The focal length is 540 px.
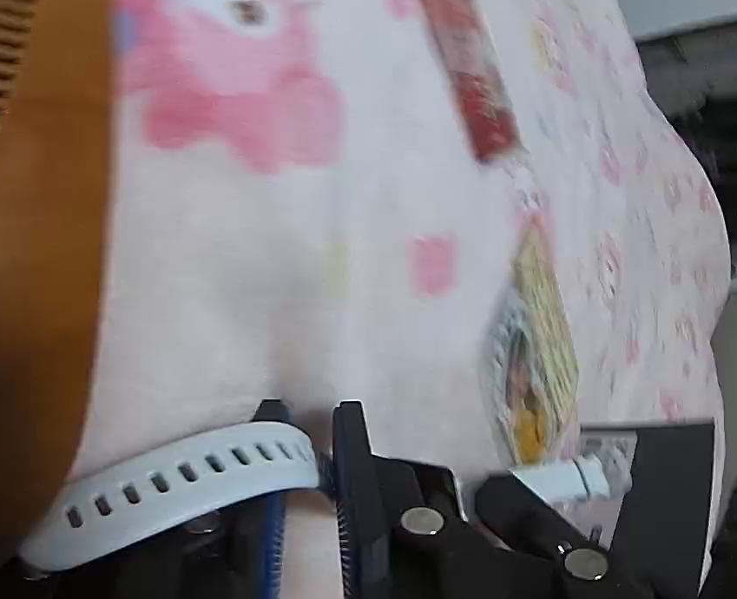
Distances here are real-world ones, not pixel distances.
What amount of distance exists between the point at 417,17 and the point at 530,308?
5.50 inches

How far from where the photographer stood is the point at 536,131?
31.7cm

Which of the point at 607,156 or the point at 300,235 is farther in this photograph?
the point at 607,156

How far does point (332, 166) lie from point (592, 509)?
0.265 metres

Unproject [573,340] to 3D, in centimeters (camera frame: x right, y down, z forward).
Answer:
(12.6, 2.5, 30.9)

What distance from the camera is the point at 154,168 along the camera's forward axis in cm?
9.0

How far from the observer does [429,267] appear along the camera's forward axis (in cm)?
16.9

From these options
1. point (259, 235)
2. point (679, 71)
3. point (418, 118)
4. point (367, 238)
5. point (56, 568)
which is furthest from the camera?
point (679, 71)

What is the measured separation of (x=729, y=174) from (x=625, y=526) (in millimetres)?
2077

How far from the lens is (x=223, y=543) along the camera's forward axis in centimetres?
7.7

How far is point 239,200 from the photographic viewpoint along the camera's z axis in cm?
10.7

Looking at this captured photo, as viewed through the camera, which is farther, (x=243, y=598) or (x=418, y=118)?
(x=418, y=118)

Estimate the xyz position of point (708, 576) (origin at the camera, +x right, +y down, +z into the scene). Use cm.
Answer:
(14.7, 11.5, 16.8)

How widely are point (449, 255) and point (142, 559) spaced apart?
0.141 metres

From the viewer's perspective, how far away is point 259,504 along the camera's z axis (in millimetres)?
86

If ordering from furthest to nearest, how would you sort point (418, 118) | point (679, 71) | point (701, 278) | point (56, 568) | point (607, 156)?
point (679, 71)
point (701, 278)
point (607, 156)
point (418, 118)
point (56, 568)

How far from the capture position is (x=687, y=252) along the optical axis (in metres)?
0.969

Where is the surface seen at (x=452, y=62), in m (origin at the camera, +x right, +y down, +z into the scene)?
(0.038, -0.100, 0.211)

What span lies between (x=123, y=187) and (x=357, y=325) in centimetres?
7.0

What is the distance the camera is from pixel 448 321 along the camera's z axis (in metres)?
0.178

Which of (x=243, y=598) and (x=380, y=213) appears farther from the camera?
(x=380, y=213)

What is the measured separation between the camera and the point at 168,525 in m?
0.072

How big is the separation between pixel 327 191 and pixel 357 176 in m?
0.015
